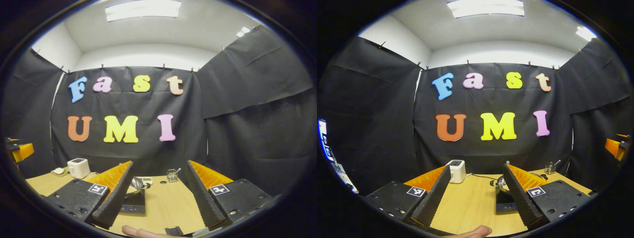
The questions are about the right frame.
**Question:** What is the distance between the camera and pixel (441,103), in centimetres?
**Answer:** 110.5

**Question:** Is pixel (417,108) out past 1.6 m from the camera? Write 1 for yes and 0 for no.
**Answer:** 0

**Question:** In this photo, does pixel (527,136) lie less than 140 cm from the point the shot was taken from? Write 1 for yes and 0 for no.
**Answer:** 1

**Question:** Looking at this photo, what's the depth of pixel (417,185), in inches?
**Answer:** 3.0

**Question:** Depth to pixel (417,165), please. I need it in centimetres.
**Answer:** 89.6

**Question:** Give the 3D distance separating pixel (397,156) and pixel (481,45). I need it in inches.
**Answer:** 85.7

